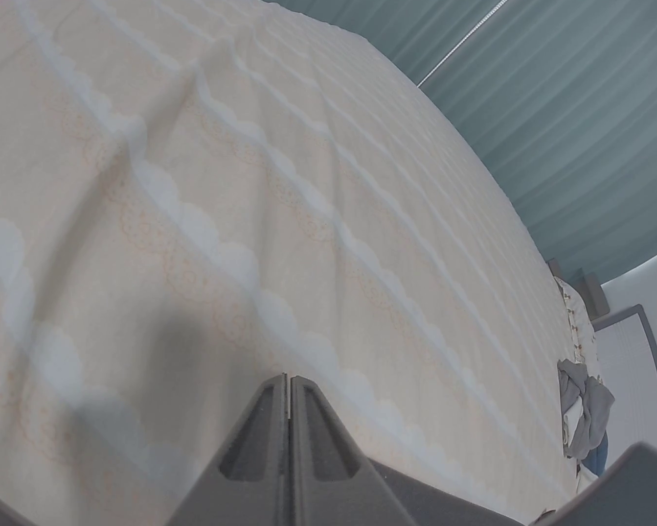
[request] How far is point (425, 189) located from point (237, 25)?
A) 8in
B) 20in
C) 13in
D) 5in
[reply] C
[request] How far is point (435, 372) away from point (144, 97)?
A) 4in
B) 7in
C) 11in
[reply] C
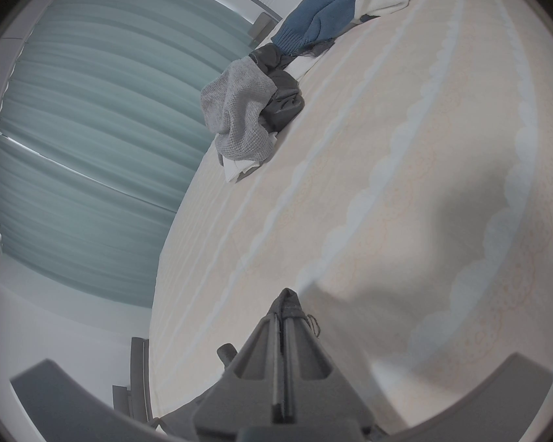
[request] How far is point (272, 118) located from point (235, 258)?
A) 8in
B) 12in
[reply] A
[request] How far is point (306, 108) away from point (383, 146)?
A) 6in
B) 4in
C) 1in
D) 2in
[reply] A
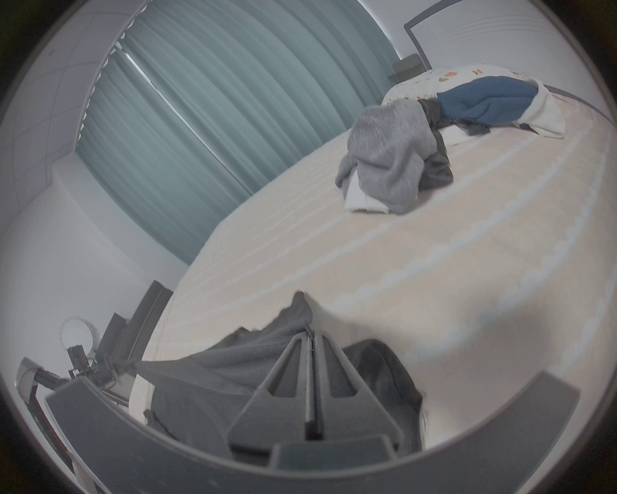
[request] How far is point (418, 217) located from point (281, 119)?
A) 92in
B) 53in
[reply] B
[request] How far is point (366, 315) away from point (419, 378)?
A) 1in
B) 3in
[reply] B
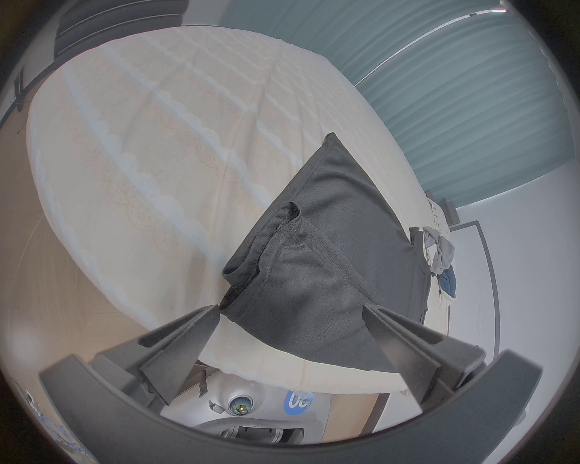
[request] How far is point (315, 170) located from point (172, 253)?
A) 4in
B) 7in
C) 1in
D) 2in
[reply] B
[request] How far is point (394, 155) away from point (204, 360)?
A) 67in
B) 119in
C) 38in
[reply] C
